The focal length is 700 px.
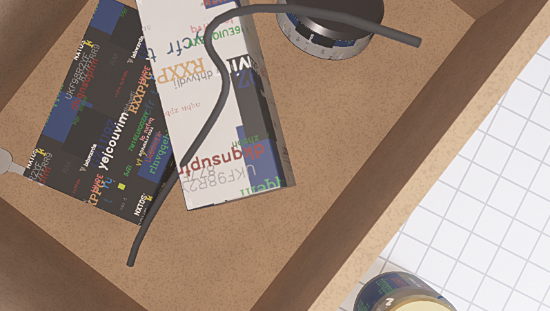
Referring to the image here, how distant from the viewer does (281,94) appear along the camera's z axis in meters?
0.604

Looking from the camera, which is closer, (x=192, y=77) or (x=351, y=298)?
(x=192, y=77)

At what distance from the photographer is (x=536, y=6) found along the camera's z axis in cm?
40.8

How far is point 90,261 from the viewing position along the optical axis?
0.601 m

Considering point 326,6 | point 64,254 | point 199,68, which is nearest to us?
point 199,68

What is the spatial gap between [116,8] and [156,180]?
0.136 metres

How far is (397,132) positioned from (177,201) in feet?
0.648

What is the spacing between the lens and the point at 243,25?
453mm

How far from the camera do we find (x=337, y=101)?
60.5 cm

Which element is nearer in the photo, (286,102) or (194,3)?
(194,3)

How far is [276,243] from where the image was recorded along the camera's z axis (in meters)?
0.604

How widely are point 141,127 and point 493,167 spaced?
305 millimetres

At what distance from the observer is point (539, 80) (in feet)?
2.004

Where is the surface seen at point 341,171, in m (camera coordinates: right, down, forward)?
(0.058, 0.014, 0.605)

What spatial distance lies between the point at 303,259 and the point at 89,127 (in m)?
0.193

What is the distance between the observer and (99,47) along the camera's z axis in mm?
536

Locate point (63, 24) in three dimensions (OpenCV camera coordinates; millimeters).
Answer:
(-179, -111, 588)
